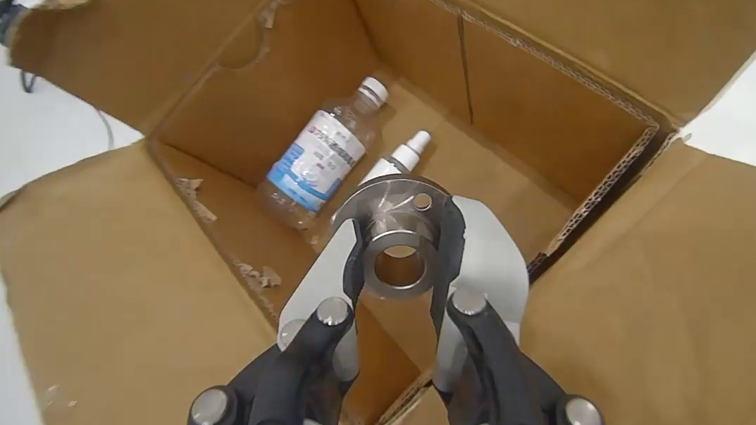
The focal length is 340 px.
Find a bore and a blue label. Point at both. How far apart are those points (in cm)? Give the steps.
Bore: at (395, 204), depth ≈ 12.6 cm
Blue label: at (325, 153), depth ≈ 34.0 cm
Offset across the image ≈ 10.3 cm
Depth offset = 34.0 - 12.6 = 21.4 cm
Straight-line distance = √(offset across the image² + depth offset²) = √(10.3² + 21.4²) = 23.7 cm
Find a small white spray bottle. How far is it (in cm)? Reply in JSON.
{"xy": [409, 147], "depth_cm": 35.2}
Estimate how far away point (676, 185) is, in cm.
15.3
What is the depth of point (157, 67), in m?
0.254
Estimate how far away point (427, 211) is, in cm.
12.5
